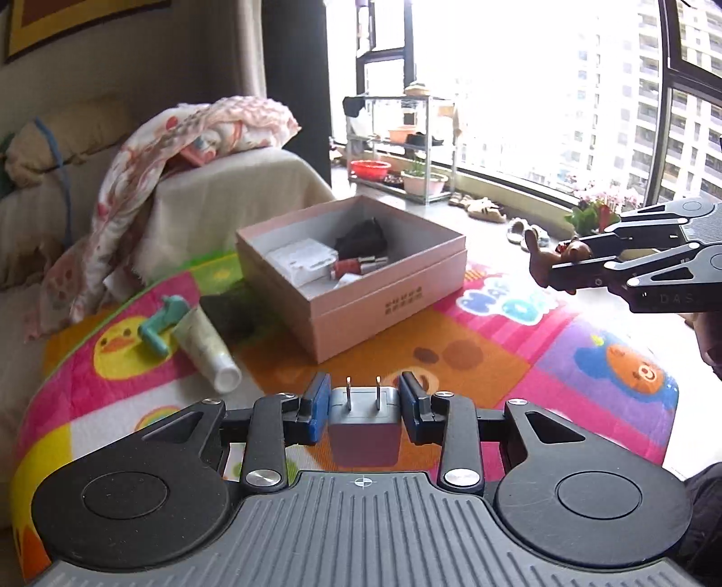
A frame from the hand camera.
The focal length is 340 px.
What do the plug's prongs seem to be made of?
They seem to be made of metal.
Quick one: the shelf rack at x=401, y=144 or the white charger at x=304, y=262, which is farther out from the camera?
I'd go with the shelf rack.
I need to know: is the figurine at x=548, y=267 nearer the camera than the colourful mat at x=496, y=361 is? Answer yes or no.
yes
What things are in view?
Box, plug, tube, blanket, sofa, shelf, plants, shoes
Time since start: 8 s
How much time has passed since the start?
8 seconds
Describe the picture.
A gripper holds a plug with two metal prongs above a colourful cartoon-patterned cloth with an open box and a tube on it, in a bright room with large windows.
